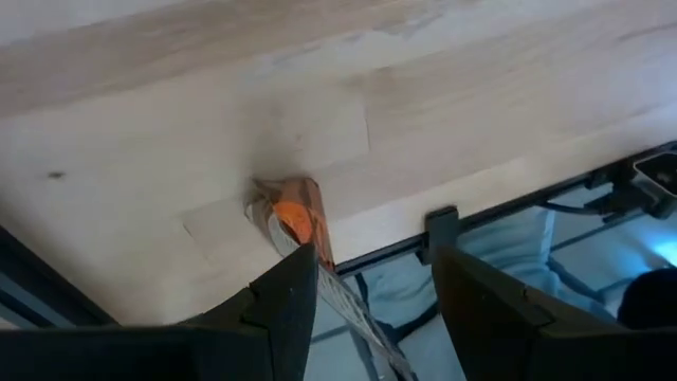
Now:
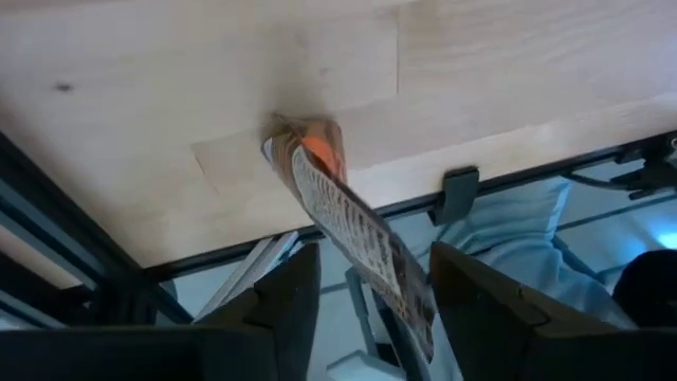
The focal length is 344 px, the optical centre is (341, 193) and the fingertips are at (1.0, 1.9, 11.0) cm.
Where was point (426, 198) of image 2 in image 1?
[411, 240]
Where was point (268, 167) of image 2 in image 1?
[252, 229]
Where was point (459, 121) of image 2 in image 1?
[432, 166]
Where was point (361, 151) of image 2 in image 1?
[340, 203]
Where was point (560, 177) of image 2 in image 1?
[537, 207]
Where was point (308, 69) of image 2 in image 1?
[282, 136]
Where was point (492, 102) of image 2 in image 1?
[460, 146]
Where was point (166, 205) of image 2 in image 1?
[157, 274]
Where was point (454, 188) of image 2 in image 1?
[436, 228]
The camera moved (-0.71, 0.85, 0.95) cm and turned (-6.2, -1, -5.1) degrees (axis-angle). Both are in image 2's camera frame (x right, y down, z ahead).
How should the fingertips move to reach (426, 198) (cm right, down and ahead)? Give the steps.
Same point in image 1: (411, 240)
Lens distortion: small
Without the rotation = (411, 240) rotated by (6.2, 1, 5.1) degrees = (414, 209)
Disparity in x = 414 − 426 = -12 px
Pixels from centre = 414 − 341 = 73 px
Depth = (focal length × move right − pixels from centre × move ahead) / disparity = (344 × (-0.71) − 73 × 0.95) / (-12) = (-244.24 − 69.35) / (-12) = -313.59 / (-12) = 26.1 cm
Right of the camera = (x − centre x) × depth / focal length = (426 − 341) × 26.1 / 344 = 6.4 cm
Down from the camera = (y − centre y) × depth / focal length = (198 − 193) × 26.1 / 344 = 0.4 cm
From the fingertips = (right, down, depth) − fingertips = (6.4, 0.4, 26.1) − (1.0, 1.9, 11.0) = (5.4, -1.5, 15.1) cm
Between the fingers? no
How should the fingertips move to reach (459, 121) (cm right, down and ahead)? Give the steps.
Same point in image 1: (432, 166)
Lens distortion: small
Without the rotation = (432, 166) rotated by (6.2, 1, 5.1) degrees = (443, 137)
Disparity in x = 443 − 459 = -16 px
Pixels from centre = 443 − 341 = 102 px
Depth = (focal length × move right − pixels from centre × move ahead) / disparity = (344 × (-0.71) − 102 × 0.95) / (-16) = (-244.24 − 96.9) / (-16) = -341.14 / (-16) = 21.3 cm
Right of the camera = (x − centre x) × depth / focal length = (459 − 341) × 21.3 / 344 = 7.3 cm
Down from the camera = (y − centre y) × depth / focal length = (121 − 193) × 21.3 / 344 = -4.5 cm
From the fingertips = (right, down, depth) − fingertips = (7.3, -4.5, 21.3) − (1.0, 1.9, 11.0) = (6.3, -6.4, 10.3) cm
Between the fingers? no
